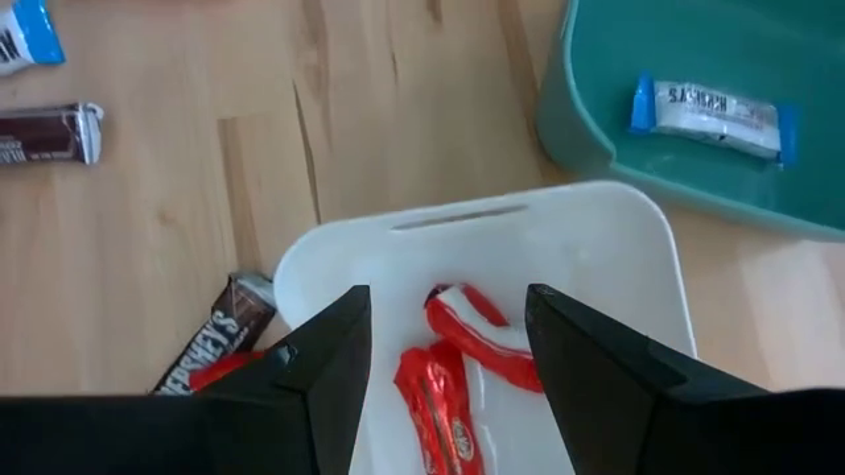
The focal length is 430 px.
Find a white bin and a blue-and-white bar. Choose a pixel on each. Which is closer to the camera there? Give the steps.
White bin: at (621, 265), depth ≈ 17.5 cm
Blue-and-white bar: at (713, 111), depth ≈ 21.4 cm
Compare the depths: 17.5 < 21.4
Closer: white bin
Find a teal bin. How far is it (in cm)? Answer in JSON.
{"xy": [594, 147], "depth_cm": 16.2}
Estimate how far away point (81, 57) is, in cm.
22.8
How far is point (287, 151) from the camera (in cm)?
22.7
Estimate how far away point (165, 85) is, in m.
0.23
